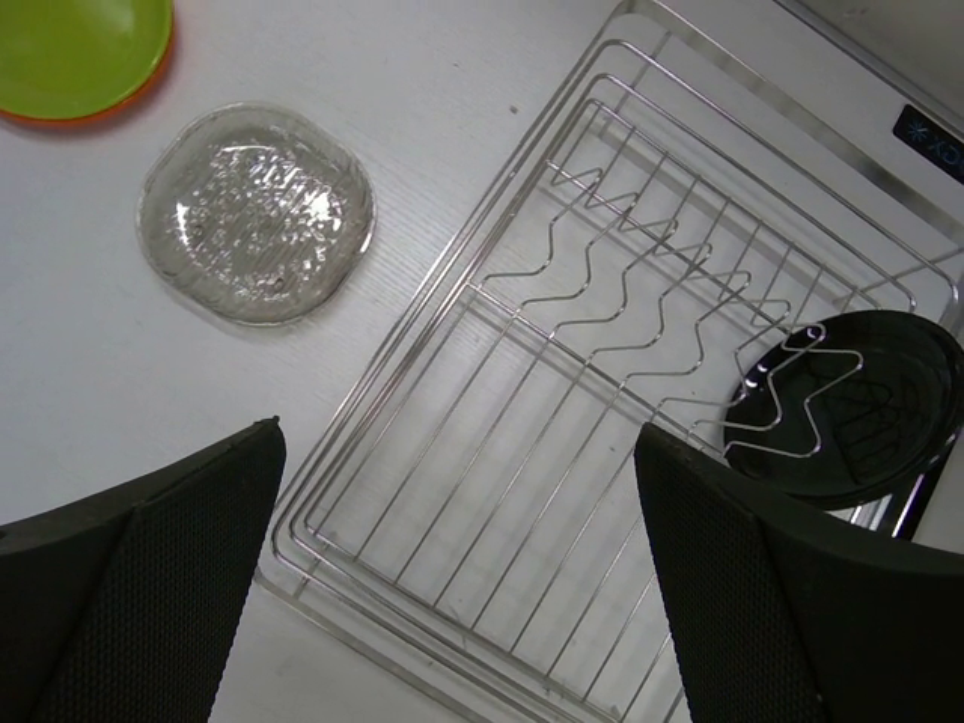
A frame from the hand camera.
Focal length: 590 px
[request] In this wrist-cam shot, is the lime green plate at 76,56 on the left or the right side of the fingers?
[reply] Hmm, left.
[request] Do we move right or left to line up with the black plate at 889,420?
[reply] Easy: right.
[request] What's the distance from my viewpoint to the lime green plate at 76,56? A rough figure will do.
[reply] It's roughly 399 mm from the lens.
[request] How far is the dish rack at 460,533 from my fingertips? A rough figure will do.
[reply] Estimated at 280 mm.
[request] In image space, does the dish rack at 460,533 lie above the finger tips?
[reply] No.
